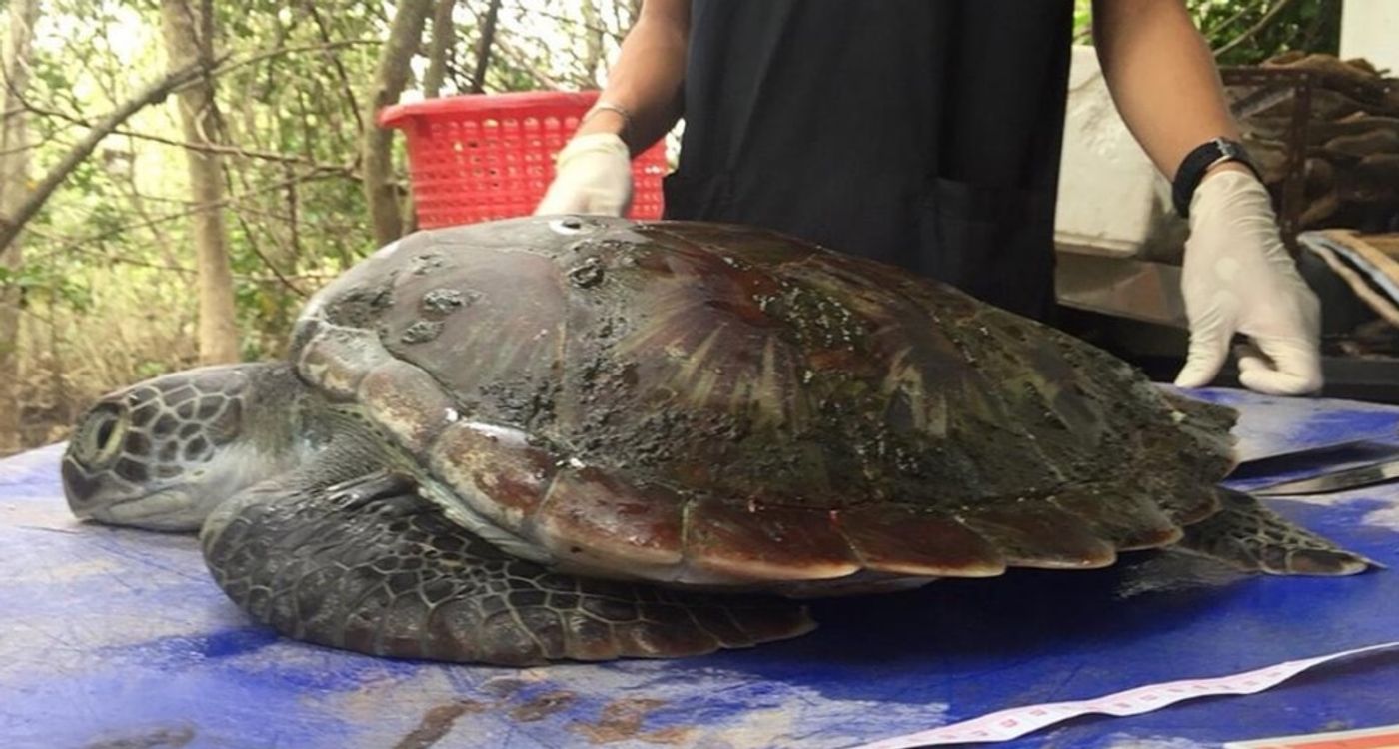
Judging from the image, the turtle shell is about 0.61 m long.
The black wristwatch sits 1.54 m from the camera.
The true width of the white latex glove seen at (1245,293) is 0.10 m.
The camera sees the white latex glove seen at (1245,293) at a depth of 1.52 m.
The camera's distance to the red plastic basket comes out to 2.03 m.
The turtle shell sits 1.13 m from the camera.
